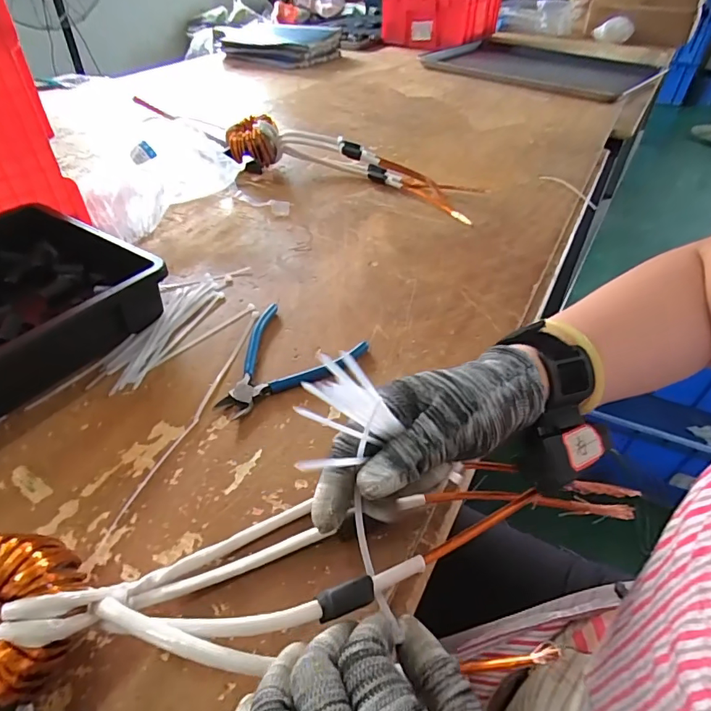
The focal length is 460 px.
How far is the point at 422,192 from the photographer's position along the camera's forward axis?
713mm

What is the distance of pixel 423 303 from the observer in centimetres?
51.3

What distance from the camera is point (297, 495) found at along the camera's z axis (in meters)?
0.342

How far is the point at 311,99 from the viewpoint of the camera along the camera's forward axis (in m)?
1.090

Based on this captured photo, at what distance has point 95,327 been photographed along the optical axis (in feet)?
1.402

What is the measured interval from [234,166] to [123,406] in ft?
1.278

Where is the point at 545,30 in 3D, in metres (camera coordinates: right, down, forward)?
(0.694, -1.188, 1.685)

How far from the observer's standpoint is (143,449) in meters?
0.370

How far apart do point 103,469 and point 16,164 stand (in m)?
0.389

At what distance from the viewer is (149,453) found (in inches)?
14.45

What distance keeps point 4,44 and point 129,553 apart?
510 millimetres

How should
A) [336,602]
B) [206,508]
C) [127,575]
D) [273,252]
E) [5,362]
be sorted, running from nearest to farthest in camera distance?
[336,602] < [127,575] < [206,508] < [5,362] < [273,252]

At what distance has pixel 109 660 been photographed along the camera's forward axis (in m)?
0.263

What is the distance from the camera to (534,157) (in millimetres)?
811

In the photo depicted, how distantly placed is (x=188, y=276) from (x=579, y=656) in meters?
0.528

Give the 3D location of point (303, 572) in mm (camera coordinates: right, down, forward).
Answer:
(-34, 142, 302)

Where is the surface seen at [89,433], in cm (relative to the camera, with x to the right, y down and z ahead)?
(-22.0, 6.4, 38.1)

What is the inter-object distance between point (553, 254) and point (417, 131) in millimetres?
470

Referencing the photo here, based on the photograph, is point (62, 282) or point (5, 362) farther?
point (62, 282)

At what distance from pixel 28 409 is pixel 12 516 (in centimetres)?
10.2

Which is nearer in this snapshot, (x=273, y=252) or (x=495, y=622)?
(x=495, y=622)

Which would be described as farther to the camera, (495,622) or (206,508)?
(495,622)

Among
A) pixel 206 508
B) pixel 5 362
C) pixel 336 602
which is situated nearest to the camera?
pixel 336 602
